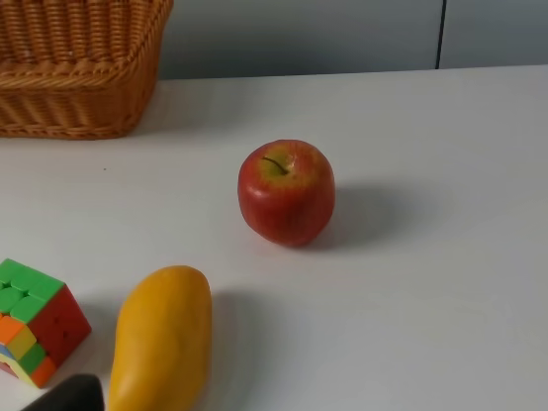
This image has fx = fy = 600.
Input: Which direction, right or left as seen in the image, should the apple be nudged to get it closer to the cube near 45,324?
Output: left
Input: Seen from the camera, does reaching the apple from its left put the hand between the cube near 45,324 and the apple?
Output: yes
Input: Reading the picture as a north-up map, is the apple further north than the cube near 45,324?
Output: yes
